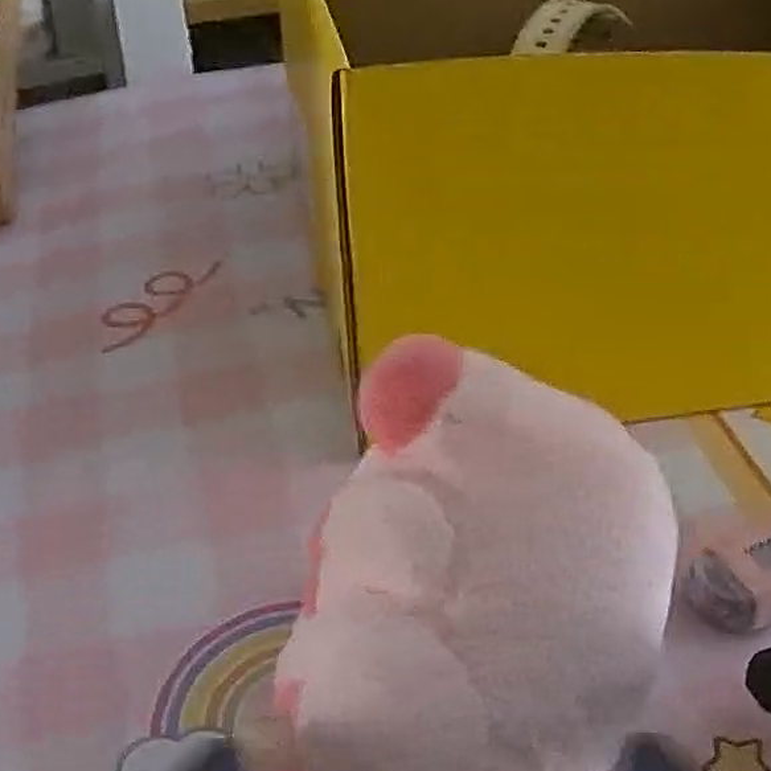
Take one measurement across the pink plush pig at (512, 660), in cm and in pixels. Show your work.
True span ≈ 5.4 cm
Edges: (306, 597), (648, 702)
Span in the image = √((648 - 306)² + (702 - 597)²) = 358 px
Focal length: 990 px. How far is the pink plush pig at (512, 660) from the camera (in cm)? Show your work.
Distance = focal length × true span / span in the image = 990 × 5.4 / 358 = 14.9 cm
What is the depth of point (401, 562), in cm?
14.1
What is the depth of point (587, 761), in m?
0.141
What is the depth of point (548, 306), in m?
0.257
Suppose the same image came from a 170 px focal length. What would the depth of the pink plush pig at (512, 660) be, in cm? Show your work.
Distance = focal length × true span / span in the image = 170 × 5.4 / 358 = 2.6 cm
